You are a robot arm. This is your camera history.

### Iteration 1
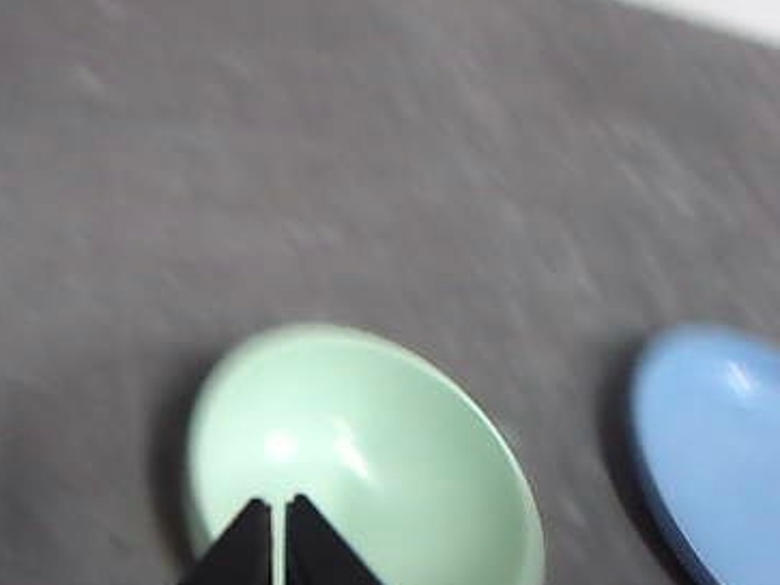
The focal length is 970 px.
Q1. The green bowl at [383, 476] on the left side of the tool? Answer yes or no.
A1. No


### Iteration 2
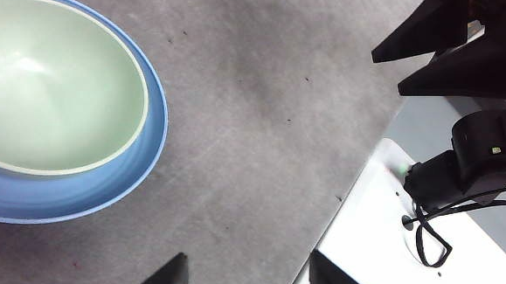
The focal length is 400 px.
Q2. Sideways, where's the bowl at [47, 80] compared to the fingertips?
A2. Left: 14.9 centimetres

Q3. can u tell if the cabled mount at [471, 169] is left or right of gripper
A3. Right

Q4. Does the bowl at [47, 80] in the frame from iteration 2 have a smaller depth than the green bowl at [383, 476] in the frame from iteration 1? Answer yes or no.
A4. Yes

